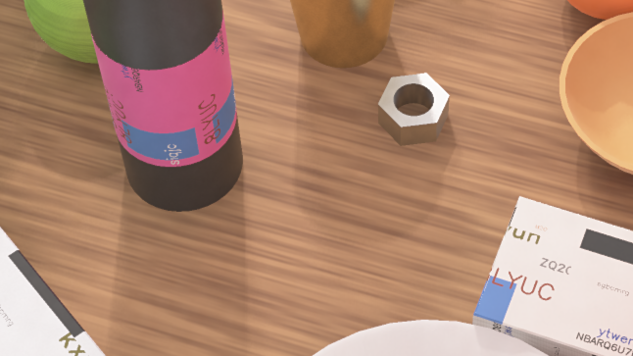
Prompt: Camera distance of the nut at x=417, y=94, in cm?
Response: 79.8 centimeters

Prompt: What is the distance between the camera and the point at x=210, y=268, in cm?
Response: 75.3 centimeters

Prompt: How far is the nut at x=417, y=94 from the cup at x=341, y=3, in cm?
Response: 6.8 centimeters

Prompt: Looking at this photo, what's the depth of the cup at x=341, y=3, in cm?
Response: 76.4 centimeters

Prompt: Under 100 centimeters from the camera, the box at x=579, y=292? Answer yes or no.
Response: yes

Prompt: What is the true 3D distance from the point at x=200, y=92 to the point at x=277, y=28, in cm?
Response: 14.6 centimeters

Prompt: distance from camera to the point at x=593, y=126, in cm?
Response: 78.1 centimeters

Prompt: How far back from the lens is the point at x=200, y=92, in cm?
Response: 70.0 centimeters

